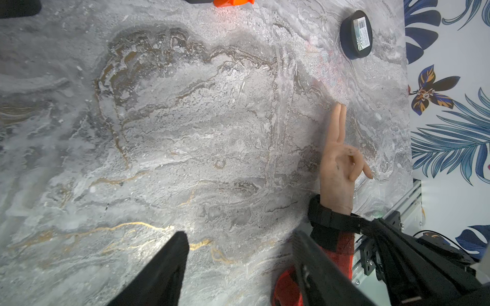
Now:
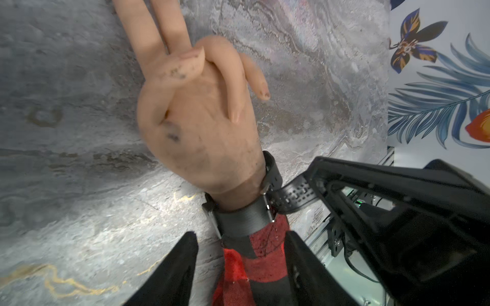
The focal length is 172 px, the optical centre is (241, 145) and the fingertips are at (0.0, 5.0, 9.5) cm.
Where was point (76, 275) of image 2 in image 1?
[222, 249]
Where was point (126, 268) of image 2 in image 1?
[240, 250]
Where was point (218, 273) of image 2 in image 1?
[285, 266]
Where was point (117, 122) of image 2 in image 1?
[244, 165]
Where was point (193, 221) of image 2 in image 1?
[272, 227]
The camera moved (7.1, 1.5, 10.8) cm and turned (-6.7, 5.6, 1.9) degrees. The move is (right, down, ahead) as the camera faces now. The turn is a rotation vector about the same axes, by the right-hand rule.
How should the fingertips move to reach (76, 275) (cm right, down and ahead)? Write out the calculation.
In image 1: (222, 249)
Lens distortion: small
Without the rotation = (222, 249) rotated by (6.7, -5.6, -1.9) degrees = (209, 225)
Disparity in x = 209 - 76 = 133 px
Pixels from centre = 209 - 241 = -32 px
Depth = (focal length * move right - pixels from centre * move ahead) / disparity = (172 * 7.1 - (-32) * 10.8) / 133 = (1221.2 - (-345.6)) / 133 = 1566.8 / 133 = 11.8 cm
Right of the camera ≈ -11.3 cm
Down from the camera ≈ 8.4 cm
From the fingertips = (right, down, depth) - fingertips = (-11.3, 8.4, 11.8) - (0.0, 5.0, 9.5) = (-11.3, 3.4, 2.3) cm
Would closing now pinch that exact spot? no
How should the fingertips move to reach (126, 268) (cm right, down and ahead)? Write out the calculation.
In image 1: (240, 250)
Lens distortion: small
Without the rotation = (240, 250) rotated by (6.7, -5.6, -1.9) degrees = (227, 225)
Disparity in x = 227 - 126 = 101 px
Pixels from centre = 227 - 241 = -14 px
Depth = (focal length * move right - pixels from centre * move ahead) / disparity = (172 * 7.1 - (-14) * 10.8) / 101 = (1221.2 - (-151.2)) / 101 = 1372.4 / 101 = 13.6 cm
Right of the camera ≈ -9.1 cm
Down from the camera ≈ 9.2 cm
From the fingertips = (right, down, depth) - fingertips = (-9.1, 9.2, 13.6) - (0.0, 5.0, 9.5) = (-9.1, 4.2, 4.1) cm
Would closing now pinch that exact spot? no
